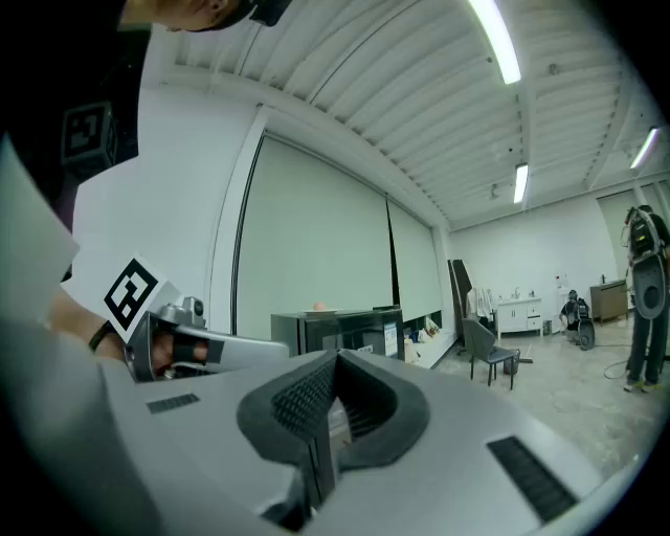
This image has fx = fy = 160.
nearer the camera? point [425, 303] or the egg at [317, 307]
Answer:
The egg at [317, 307] is closer.
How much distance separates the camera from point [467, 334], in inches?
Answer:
The camera is 52.5 inches from point [467, 334].
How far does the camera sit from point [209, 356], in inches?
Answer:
Estimated at 4.2 inches.
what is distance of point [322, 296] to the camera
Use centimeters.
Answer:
It's 126.0 centimeters away.
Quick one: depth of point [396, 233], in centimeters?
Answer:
Its depth is about 220.2 centimeters.
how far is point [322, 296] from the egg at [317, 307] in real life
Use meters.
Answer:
Close to 0.741 meters.
